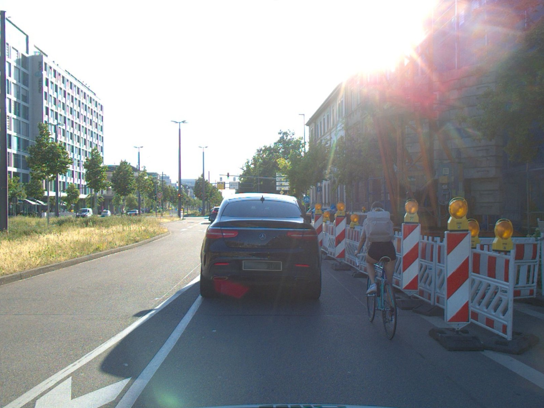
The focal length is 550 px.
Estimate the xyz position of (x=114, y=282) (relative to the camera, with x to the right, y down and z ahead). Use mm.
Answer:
(-3100, 1475, 10802)

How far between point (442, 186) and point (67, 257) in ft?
32.1

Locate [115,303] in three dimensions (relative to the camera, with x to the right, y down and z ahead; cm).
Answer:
(-244, 147, 857)

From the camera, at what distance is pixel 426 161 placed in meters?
13.9

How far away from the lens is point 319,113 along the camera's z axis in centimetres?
6383

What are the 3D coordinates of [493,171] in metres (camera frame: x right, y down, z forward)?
(6.02, -0.84, 14.87)

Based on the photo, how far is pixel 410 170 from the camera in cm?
1521

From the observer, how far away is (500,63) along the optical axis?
1069 centimetres

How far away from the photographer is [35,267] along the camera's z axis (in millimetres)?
12197

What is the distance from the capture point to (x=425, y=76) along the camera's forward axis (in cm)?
1611

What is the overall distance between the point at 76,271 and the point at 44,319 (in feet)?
18.2

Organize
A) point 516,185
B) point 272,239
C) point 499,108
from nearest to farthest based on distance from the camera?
point 272,239
point 499,108
point 516,185

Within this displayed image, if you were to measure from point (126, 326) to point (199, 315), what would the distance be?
1.10m

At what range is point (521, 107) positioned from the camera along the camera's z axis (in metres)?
10.8

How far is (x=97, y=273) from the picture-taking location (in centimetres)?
1229

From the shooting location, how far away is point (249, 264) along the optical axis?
8319mm

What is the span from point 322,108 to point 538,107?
50.6m

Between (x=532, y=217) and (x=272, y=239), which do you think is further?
(x=532, y=217)

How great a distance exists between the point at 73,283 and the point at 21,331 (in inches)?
163

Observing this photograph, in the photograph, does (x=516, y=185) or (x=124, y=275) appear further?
(x=516, y=185)

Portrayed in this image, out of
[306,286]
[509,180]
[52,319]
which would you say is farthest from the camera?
[509,180]

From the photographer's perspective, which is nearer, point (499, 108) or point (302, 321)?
point (302, 321)

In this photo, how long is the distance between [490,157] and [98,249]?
1182 centimetres
